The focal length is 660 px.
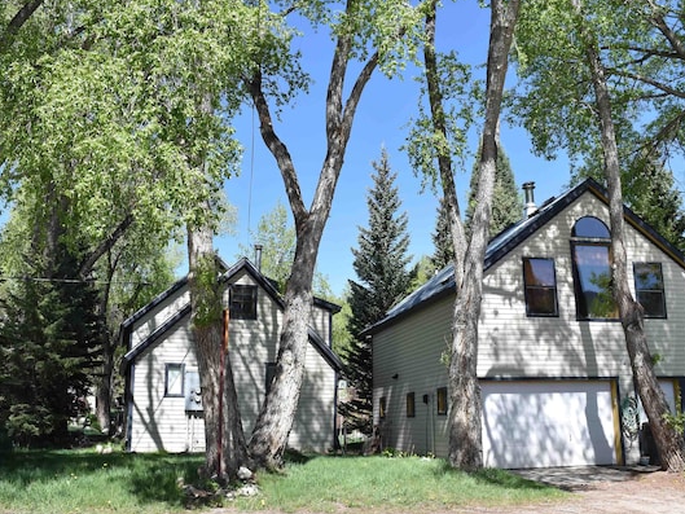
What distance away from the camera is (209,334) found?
11.1 meters

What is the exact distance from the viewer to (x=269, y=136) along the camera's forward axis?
14.4 metres

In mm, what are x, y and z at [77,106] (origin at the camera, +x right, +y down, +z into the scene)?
(-3669, -2075, 9134)

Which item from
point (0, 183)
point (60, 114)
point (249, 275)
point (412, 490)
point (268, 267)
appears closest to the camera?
point (60, 114)

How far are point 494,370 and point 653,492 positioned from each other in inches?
206

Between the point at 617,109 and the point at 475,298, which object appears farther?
the point at 617,109

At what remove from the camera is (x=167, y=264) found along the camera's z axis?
38.6 metres

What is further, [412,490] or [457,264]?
[457,264]

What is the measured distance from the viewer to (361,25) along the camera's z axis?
44.2ft

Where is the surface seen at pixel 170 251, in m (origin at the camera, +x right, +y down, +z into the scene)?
(-10.58, -0.32, 40.58)

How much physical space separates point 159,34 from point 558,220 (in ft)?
39.2

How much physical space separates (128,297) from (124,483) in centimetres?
2737

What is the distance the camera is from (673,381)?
58.0 feet

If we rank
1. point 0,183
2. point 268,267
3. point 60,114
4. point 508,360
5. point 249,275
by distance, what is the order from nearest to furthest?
point 60,114, point 0,183, point 508,360, point 249,275, point 268,267

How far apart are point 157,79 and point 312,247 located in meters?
4.95

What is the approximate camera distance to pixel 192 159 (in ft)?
31.8

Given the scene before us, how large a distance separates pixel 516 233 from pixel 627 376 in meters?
4.73

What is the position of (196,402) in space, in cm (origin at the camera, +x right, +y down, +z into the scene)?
(-458, 455, 2069)

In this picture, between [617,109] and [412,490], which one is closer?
[412,490]

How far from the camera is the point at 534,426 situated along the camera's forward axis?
1678cm

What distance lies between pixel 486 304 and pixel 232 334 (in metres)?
8.77

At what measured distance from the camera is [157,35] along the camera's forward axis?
954 cm

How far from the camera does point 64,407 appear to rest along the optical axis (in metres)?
22.8
